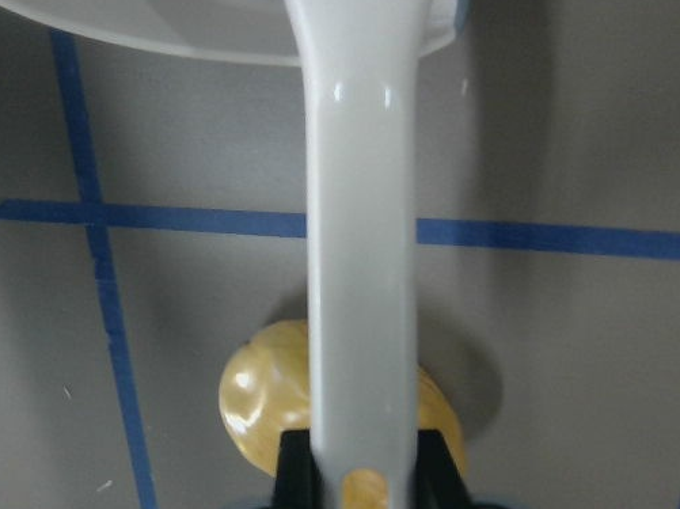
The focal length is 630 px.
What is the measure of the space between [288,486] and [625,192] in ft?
0.454

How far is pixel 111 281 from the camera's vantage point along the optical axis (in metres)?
0.258

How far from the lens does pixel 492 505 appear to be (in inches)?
4.68

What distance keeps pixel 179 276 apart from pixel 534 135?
142 mm

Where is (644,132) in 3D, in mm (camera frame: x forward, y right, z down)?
(190, 91, -37)

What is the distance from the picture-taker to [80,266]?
25.8cm

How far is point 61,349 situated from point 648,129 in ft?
0.820

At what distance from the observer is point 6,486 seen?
0.336 m

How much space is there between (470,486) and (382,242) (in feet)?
0.586

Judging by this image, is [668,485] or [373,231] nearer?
[373,231]

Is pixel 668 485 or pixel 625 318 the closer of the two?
pixel 625 318

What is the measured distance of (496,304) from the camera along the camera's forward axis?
22.5cm

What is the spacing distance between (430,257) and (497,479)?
102 millimetres

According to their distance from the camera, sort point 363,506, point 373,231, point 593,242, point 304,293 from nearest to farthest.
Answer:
point 373,231, point 363,506, point 593,242, point 304,293

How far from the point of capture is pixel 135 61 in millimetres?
213

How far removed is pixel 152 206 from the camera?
0.237m

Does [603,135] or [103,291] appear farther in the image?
[103,291]

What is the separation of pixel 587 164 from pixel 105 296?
193 mm

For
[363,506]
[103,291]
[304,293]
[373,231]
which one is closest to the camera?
[373,231]

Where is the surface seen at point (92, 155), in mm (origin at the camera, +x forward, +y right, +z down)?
(234, -94, -38)

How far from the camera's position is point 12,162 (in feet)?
0.799

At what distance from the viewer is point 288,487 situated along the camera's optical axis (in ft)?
0.425

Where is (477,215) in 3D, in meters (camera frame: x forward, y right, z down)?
(0.212, 0.046, -0.013)
